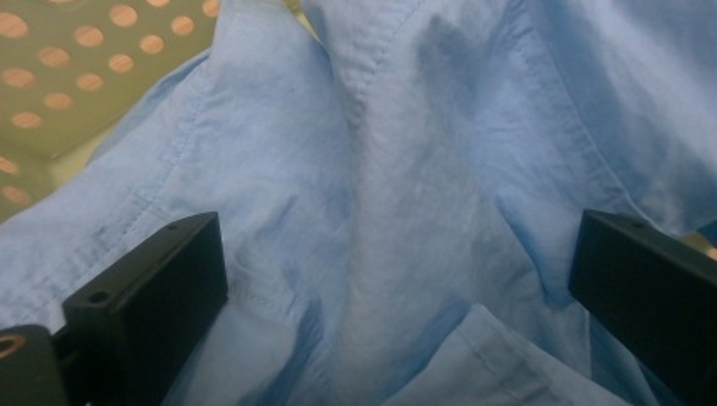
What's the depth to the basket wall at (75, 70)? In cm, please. About 14.3 cm.
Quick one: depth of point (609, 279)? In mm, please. About 75 mm.
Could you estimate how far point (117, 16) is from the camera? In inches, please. About 5.3 in.
